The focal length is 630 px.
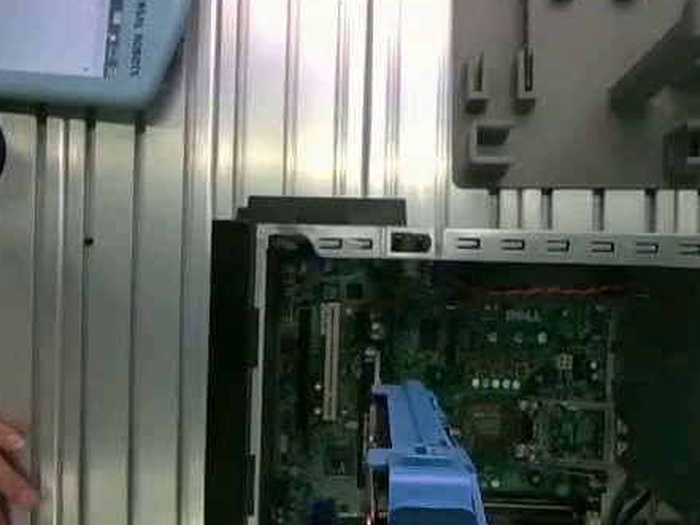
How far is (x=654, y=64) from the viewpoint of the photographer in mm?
393

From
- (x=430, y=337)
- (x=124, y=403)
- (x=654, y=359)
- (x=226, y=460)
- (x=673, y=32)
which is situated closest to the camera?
(x=226, y=460)

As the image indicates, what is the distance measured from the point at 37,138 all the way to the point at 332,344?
0.292 metres

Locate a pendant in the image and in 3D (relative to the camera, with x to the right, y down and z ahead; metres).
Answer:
(34, 3), at (-0.236, -0.193, 0.493)

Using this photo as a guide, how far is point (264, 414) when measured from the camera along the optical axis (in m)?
0.334

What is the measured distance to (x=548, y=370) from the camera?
1.495 ft

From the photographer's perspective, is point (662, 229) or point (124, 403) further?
point (124, 403)

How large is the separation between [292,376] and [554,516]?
0.220m

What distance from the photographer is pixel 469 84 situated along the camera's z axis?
18.11 inches

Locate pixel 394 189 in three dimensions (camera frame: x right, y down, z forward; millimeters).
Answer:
(35, -56, 491)

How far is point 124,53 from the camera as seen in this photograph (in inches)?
18.80

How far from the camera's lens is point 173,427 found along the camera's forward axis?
19.54 inches

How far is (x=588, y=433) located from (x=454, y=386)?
0.105 metres

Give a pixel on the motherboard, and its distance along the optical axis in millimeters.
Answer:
[510, 376], 457 millimeters

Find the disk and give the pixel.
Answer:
(423, 503)

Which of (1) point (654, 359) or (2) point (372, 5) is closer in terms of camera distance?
(1) point (654, 359)

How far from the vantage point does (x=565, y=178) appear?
47.4 centimetres

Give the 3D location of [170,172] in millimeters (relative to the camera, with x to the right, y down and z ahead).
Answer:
(-141, -71, 509)

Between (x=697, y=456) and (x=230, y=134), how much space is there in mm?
392

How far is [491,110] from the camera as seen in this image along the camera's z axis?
1.575 feet
